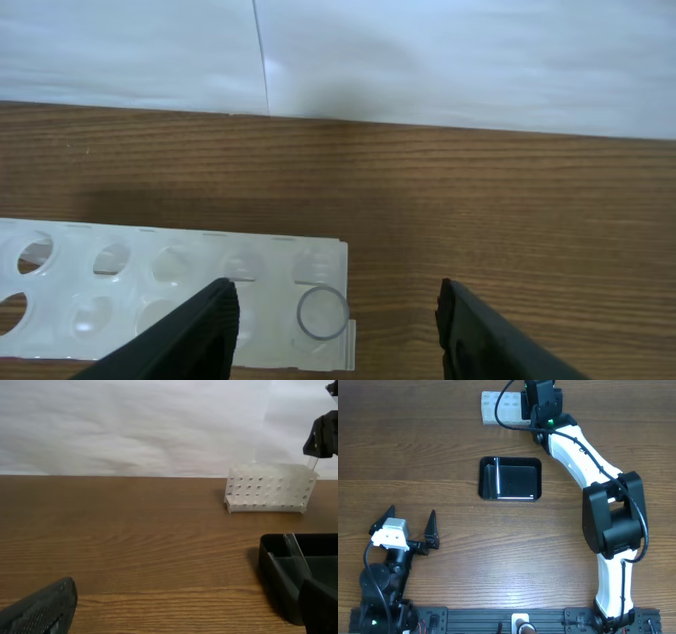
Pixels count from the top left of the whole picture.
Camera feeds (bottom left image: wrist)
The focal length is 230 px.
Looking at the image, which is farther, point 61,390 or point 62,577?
point 61,390

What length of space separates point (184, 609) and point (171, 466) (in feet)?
1.37

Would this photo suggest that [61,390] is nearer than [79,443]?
Yes

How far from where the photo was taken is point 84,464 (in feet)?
2.02

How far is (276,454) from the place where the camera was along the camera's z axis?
0.62 metres

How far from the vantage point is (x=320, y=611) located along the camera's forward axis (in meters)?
0.08

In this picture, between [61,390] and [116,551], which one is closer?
[116,551]

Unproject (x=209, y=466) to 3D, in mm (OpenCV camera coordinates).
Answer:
(116, -111, 631)

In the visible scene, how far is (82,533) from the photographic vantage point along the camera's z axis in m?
0.41

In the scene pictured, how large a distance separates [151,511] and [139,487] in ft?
0.40

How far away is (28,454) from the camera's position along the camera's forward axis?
1.966 feet

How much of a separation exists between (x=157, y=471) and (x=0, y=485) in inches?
14.69

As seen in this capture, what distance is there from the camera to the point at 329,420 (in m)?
0.34

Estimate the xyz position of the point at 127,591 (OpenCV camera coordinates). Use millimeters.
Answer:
(-54, 111, 303)

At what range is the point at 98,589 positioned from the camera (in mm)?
307

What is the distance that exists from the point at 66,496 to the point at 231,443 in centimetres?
42.7

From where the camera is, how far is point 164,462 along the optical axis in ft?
2.03
